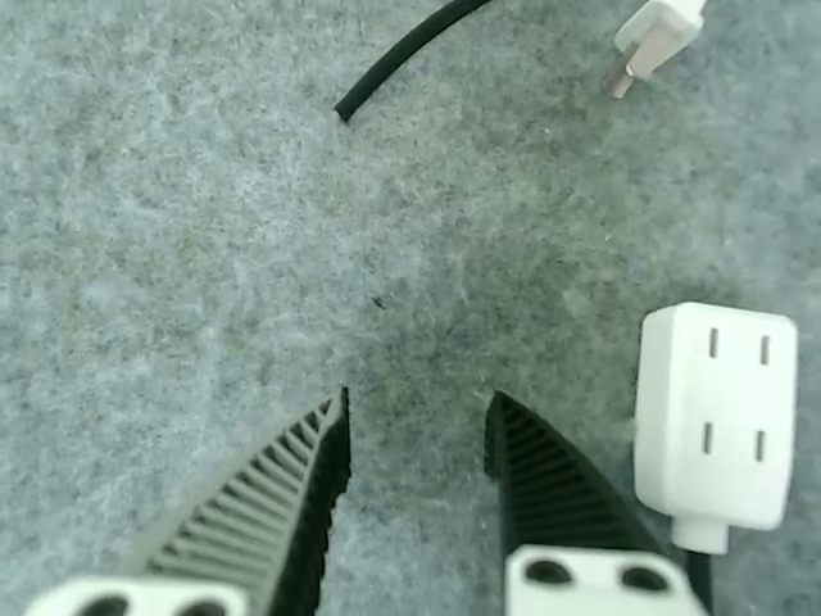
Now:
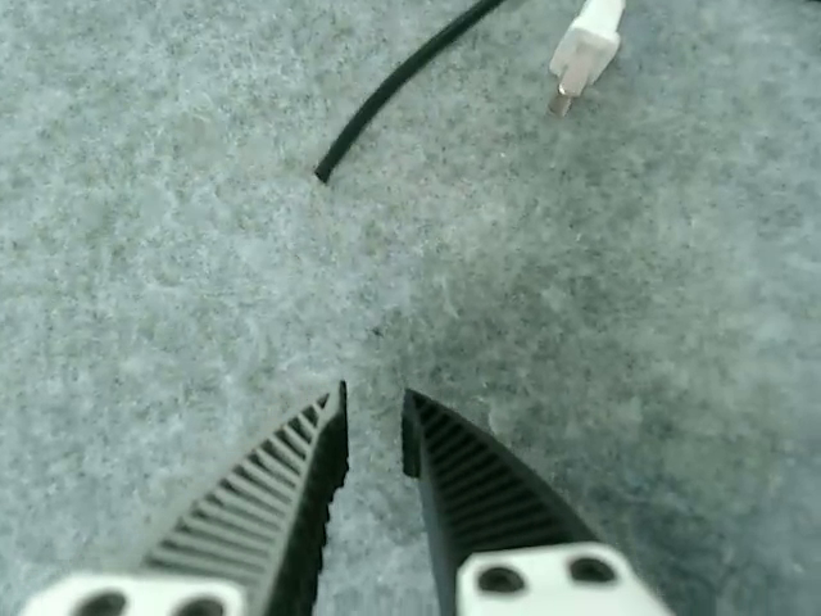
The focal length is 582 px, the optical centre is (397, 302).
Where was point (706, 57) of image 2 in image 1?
[777, 64]
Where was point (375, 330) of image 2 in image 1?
[376, 299]
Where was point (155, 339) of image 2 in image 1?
[127, 266]
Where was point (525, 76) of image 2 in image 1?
[585, 43]
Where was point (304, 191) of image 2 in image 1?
[320, 127]
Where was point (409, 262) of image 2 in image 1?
[424, 230]
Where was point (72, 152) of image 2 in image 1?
[48, 20]
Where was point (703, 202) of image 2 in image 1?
[741, 223]
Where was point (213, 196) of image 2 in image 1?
[214, 112]
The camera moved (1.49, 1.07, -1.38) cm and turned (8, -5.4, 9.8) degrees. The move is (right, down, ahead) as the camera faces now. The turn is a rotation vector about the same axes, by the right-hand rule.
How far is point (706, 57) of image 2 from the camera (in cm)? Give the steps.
In image 1: (777, 64)
Lens distortion: small
With the camera's turn undone = (777, 64) rotated by (-8, 5.4, -9.8) degrees = (795, 77)
Parallax in x = 795 - 706 = 89 px
Pixels from centre = 795 - 397 = 398 px
Depth = (focal length · move right - pixels from centre · move ahead) / parallax = (582 · 1.49 - 398 · (-1.38)) / 89 = (867.18 - (-549.24)) / 89 = 1416.42 / 89 = 15.9 cm
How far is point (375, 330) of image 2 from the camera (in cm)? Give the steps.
In image 1: (376, 299)
Lens distortion: small
With the camera's turn undone = (376, 299) rotated by (-8, 5.4, -9.8) degrees = (438, 379)
Parallax in x = 438 - 375 = 63 px
Pixels from centre = 438 - 397 = 41 px
Depth = (focal length · move right - pixels from centre · move ahead) / parallax = (582 · 1.49 - 41 · (-1.38)) / 63 = (867.18 - (-56.58)) / 63 = 923.76 / 63 = 14.7 cm
